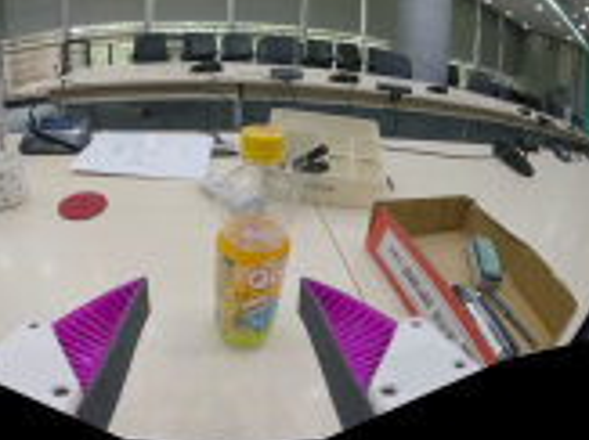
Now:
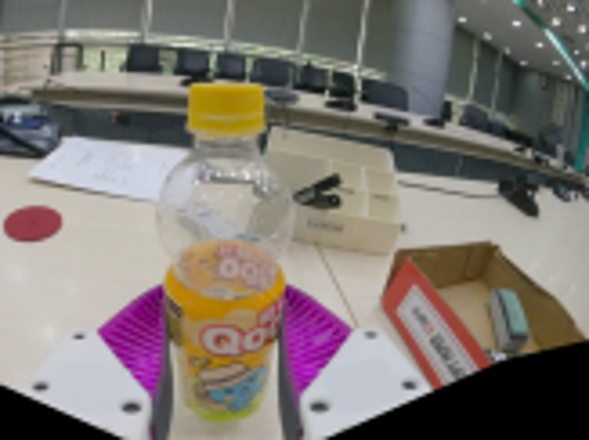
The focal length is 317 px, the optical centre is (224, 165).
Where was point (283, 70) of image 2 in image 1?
[288, 47]
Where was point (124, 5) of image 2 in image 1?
out of view
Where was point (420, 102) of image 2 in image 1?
[423, 70]
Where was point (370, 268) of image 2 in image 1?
[358, 219]
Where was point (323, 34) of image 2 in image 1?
[325, 7]
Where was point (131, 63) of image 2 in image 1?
[139, 52]
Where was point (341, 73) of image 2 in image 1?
[345, 45]
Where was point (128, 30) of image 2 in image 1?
[132, 21]
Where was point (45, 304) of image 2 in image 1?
[105, 263]
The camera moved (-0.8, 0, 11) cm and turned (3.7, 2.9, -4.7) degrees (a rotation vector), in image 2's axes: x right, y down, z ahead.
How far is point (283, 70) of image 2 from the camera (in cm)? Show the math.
Same point in image 1: (288, 47)
Lens distortion: too large to triangulate
Depth by eye ≈ 485.4 cm
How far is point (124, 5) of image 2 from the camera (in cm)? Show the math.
Same point in image 1: out of view, so can't triangulate
Depth by eye ≈ 446.8 cm
